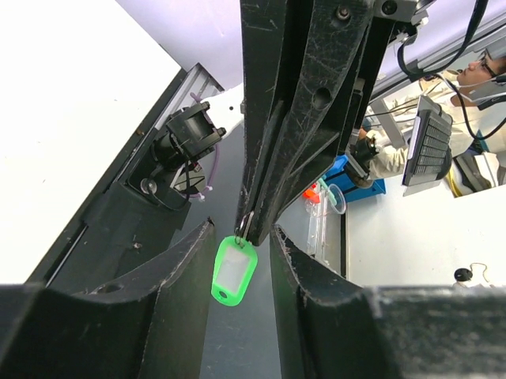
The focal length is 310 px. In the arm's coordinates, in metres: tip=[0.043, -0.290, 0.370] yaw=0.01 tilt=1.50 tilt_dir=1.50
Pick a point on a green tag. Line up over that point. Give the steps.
Green tag: pixel (236, 262)
Where the gripper would land: (22, 319)
Gap right in the picture ≈ 0.014 m
Gap up in the picture ≈ -0.009 m, ignoring height (the point only appears above the landing spot because of the viewpoint)
Picture right, in the arm's axes = (cos(yaw), sin(yaw)) = (cos(0.01), sin(0.01)) = (1.000, 0.010)
Picture up, in the arm's axes = (-sin(yaw), cos(yaw)) = (-0.010, 1.000)
Move = gap right * picture right + gap up * picture up = 0.014 * (1.000, 0.010) + (-0.009) * (-0.010, 1.000) = (0.014, -0.009) m
New position = tip + move = (0.043, -0.290) + (0.014, -0.009) = (0.057, -0.299) m
Length of the move = sqrt(0.014^2 + (-0.009)^2) = 0.017 m
Lined up already (within 0.02 m)? 0.017 < 0.02, so yes
